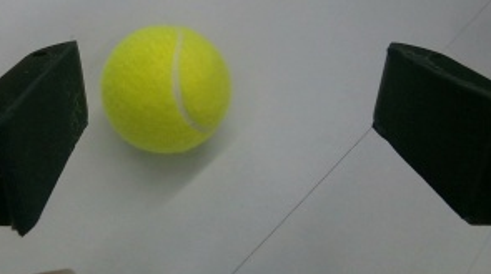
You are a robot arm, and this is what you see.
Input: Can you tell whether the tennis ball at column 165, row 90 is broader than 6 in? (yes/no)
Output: no
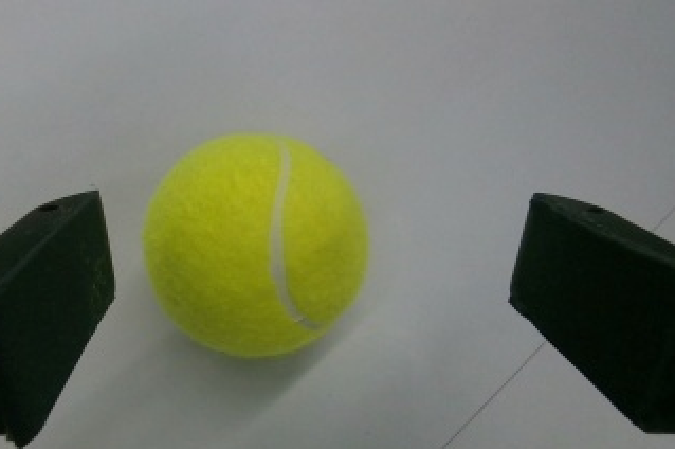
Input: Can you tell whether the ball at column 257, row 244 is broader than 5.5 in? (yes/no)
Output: no
